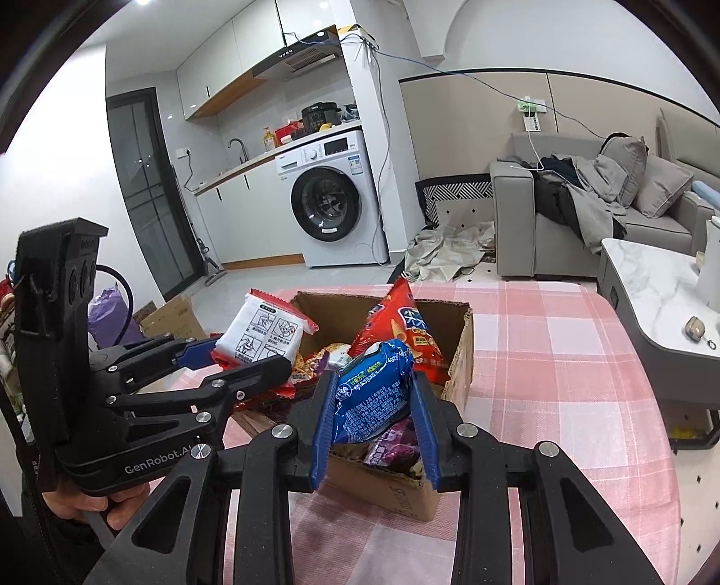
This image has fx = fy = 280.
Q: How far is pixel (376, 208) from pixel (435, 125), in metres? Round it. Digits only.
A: 0.8
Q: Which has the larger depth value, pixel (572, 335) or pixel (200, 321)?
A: pixel (200, 321)
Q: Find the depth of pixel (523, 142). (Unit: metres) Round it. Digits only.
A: 1.3
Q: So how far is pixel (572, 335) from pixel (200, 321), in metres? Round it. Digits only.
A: 2.1
